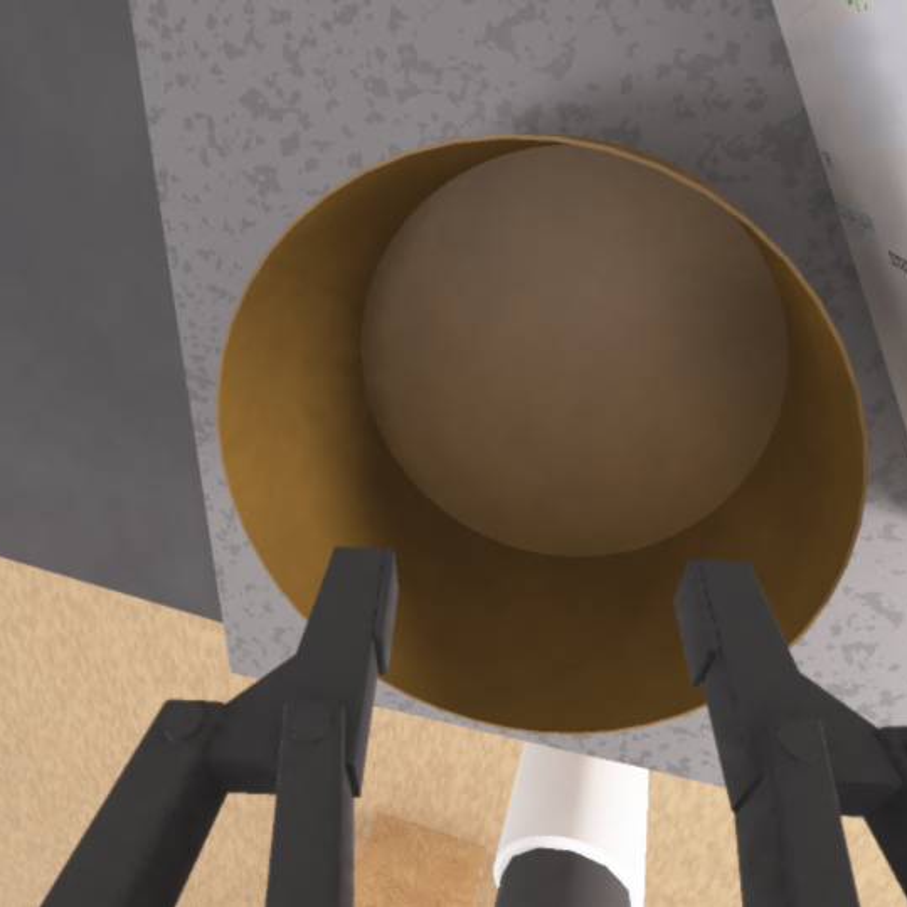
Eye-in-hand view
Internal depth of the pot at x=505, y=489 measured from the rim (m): 0.107 m
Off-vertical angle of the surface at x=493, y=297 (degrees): 90°
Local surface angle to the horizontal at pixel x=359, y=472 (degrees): 87°
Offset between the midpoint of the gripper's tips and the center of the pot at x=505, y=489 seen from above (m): 0.041 m
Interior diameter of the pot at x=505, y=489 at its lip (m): 0.188 m
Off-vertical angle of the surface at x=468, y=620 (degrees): 1°
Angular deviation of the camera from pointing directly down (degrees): 30°
